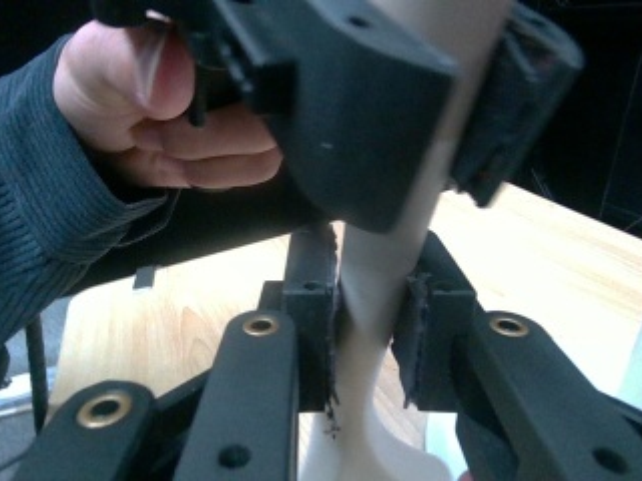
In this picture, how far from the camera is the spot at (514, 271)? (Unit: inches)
Its depth is about 17.7 in.
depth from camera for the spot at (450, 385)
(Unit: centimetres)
8.0 cm, roughly.
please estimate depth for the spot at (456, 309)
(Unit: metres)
Around 0.075 m.
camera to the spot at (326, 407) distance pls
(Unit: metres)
Looks like 0.082 m.
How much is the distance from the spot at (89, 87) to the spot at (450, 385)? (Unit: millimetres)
approx 134 mm
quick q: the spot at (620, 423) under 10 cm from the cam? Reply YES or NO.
YES
